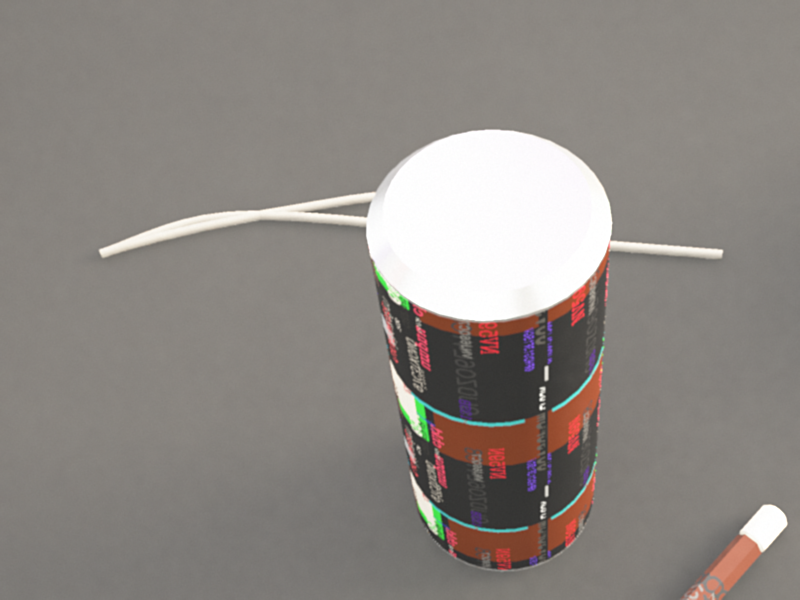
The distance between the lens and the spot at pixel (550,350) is 27 cm.
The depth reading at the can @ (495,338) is 27 cm.
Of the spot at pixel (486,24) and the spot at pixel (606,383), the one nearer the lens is the spot at pixel (606,383).
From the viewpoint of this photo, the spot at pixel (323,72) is 49 cm away.
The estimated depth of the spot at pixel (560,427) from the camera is 30 cm.
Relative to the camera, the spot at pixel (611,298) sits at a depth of 42 cm.
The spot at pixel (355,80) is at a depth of 49 cm.
